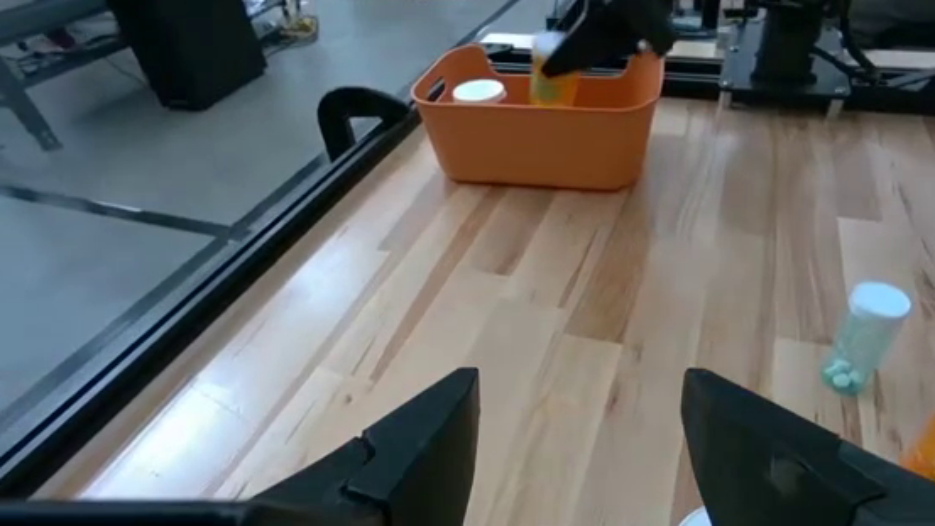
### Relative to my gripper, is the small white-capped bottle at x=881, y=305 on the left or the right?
The small white-capped bottle at x=881, y=305 lies to the gripper's right.

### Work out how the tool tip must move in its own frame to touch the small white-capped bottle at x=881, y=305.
In the end effector's own frame, reaching the small white-capped bottle at x=881, y=305 takes a move of 15.4 centimetres to the right, 3.6 centimetres down and 15.1 centimetres forward.

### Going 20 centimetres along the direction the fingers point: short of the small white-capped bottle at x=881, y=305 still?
No

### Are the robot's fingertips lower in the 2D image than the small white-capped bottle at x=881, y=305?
Yes.

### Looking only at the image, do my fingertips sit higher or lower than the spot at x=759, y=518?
In the image, the fingertips appear higher than the spot at x=759, y=518.

